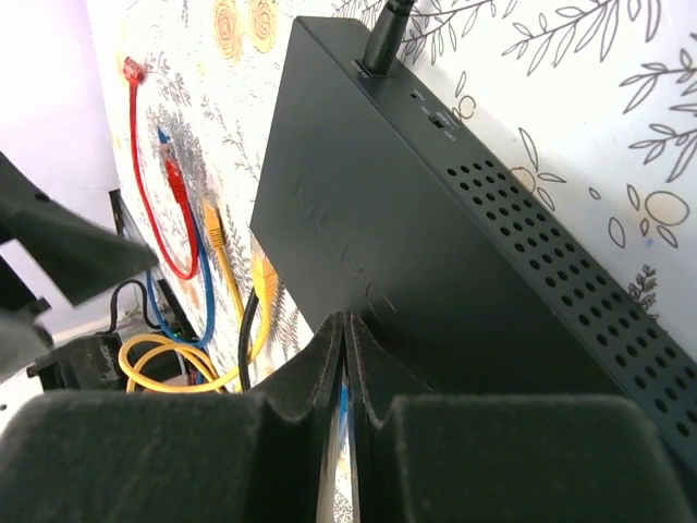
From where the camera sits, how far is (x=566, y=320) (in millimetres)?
88

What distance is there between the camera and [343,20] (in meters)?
0.138

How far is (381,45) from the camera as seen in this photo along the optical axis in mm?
118

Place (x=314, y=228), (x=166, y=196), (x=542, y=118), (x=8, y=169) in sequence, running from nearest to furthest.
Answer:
(x=542, y=118)
(x=314, y=228)
(x=8, y=169)
(x=166, y=196)

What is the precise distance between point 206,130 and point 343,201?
186 millimetres

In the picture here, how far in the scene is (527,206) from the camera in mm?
107

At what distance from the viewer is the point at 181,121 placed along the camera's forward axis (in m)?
0.319

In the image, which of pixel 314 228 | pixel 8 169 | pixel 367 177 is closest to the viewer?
pixel 367 177

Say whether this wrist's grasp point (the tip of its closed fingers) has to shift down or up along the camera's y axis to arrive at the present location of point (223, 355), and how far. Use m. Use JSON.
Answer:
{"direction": "down", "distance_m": 0.066}

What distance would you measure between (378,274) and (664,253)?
7.2cm

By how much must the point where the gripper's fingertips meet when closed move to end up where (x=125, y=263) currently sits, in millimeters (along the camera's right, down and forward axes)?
(-116, -21, 75)

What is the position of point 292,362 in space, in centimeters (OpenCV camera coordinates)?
(-1.3, 2.2, 9.7)

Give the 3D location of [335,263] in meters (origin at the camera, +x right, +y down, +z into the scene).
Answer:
(-0.005, -0.001, 0.152)

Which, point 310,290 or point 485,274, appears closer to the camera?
point 485,274

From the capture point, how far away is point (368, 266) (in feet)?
0.447

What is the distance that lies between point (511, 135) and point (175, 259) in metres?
0.416

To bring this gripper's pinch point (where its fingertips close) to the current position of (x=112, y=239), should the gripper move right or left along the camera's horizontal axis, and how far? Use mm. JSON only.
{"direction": "left", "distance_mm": 121}

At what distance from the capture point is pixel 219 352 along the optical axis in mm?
423

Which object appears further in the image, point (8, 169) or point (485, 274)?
point (8, 169)

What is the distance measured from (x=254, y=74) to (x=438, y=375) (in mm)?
170

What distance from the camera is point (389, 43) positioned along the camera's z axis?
117 millimetres

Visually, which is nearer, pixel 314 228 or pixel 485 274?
pixel 485 274

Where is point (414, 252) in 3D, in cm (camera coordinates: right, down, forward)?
(1.8, -0.4, 11.7)

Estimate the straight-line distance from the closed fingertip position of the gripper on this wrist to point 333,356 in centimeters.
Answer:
4.8

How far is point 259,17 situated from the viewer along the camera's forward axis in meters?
0.193

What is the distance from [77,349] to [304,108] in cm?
43.5

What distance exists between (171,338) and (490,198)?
47.2 centimetres
